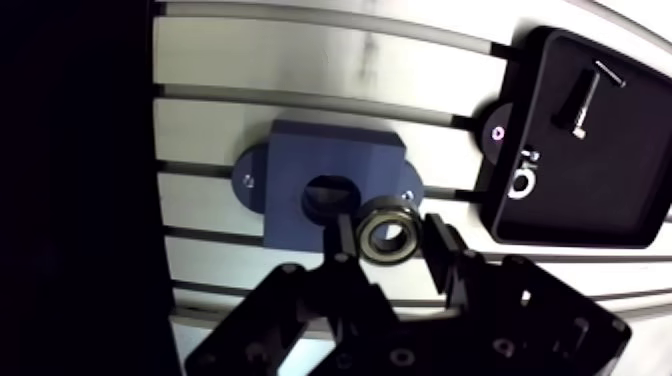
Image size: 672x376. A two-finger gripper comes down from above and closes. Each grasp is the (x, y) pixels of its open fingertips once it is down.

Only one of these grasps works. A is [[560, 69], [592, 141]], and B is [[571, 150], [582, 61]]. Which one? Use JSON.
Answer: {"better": "A", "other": "slips"}

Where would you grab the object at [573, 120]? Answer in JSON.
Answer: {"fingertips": [[576, 64], [594, 104]]}

